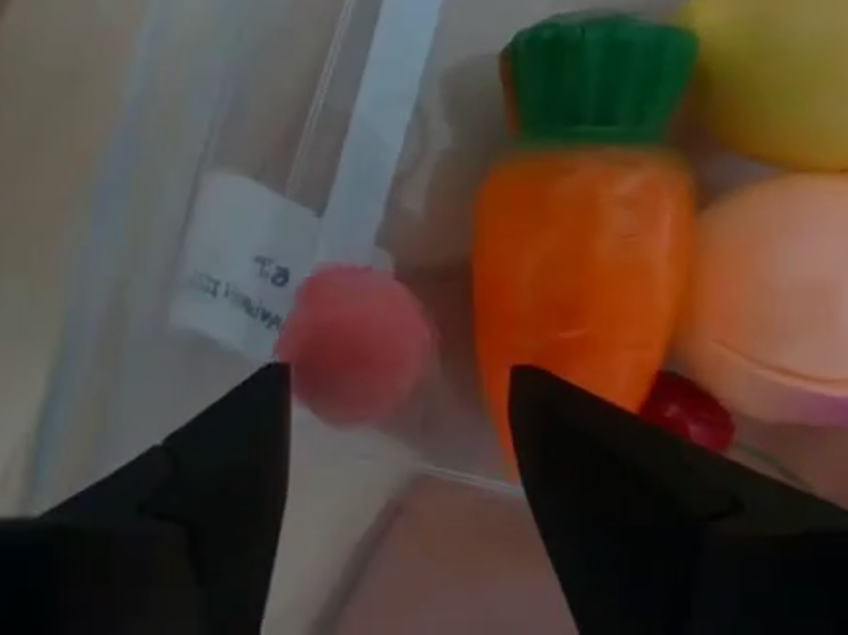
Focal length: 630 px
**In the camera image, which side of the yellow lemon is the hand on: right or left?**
left

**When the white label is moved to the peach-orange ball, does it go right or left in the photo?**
right

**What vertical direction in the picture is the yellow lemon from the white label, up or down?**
up

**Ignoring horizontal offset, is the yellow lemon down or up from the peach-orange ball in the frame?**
up

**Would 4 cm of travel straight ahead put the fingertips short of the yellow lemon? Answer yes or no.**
no

